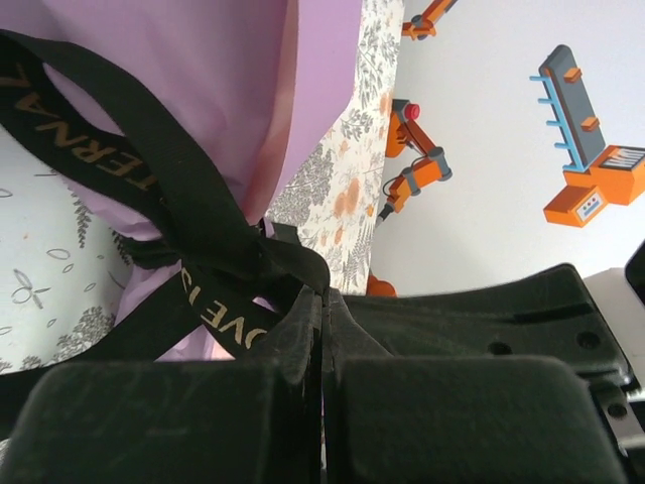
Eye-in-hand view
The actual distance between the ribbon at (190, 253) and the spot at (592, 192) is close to sixty centimetres.
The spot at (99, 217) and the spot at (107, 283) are three centimetres apart.
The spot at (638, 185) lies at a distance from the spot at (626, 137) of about seven centimetres.
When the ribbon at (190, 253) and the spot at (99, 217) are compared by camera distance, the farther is the spot at (99, 217).
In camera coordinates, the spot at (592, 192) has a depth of fifty-six centimetres.
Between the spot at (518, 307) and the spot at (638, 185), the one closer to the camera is the spot at (518, 307).
